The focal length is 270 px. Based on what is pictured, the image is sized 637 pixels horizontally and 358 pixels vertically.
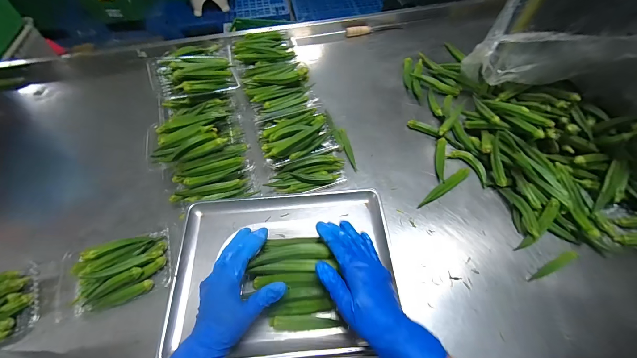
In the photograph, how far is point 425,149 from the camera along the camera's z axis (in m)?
0.70

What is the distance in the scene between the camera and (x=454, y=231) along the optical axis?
1.857 ft

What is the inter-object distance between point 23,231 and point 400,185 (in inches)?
43.38

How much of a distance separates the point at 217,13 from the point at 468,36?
2.00 metres

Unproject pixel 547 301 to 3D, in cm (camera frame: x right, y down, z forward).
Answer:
(42.1, 22.5, 49.7)

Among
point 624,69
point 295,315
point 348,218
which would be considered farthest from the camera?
point 624,69

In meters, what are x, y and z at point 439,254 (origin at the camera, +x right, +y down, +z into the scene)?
(0.241, 0.151, 0.540)

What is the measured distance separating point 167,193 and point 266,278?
0.35m

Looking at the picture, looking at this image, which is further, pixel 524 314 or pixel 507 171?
pixel 507 171

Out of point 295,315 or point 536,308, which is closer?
point 295,315

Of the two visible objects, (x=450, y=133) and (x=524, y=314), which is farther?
(x=450, y=133)

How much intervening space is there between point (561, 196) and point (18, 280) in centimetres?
107.4

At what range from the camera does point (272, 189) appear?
2.018 ft

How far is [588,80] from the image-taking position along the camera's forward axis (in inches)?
24.97

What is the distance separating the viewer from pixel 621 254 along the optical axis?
54.7cm

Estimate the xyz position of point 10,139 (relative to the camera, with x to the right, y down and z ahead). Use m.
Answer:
(-0.954, -0.124, 0.838)

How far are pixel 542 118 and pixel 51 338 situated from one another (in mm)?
1062

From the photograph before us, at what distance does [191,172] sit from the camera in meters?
0.57

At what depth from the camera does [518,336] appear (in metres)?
0.47

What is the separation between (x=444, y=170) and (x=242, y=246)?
19.28 inches

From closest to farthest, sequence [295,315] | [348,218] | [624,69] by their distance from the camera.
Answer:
[295,315], [348,218], [624,69]

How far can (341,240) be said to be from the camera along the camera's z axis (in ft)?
1.21

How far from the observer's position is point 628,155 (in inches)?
23.10
